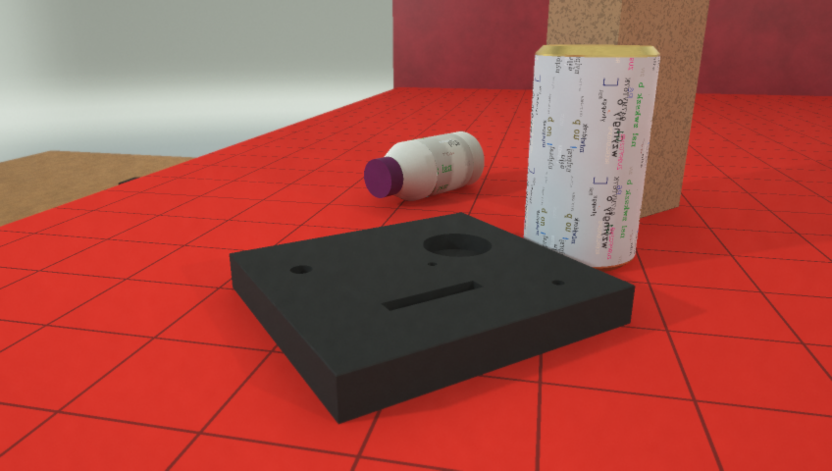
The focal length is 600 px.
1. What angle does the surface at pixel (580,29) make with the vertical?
about 0 degrees
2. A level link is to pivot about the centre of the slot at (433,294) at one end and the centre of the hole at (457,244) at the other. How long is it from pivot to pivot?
about 7 centimetres
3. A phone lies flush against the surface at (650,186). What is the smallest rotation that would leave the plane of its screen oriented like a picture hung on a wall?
about 0 degrees
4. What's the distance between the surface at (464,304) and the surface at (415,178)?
about 22 centimetres
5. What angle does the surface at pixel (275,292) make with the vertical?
about 90 degrees
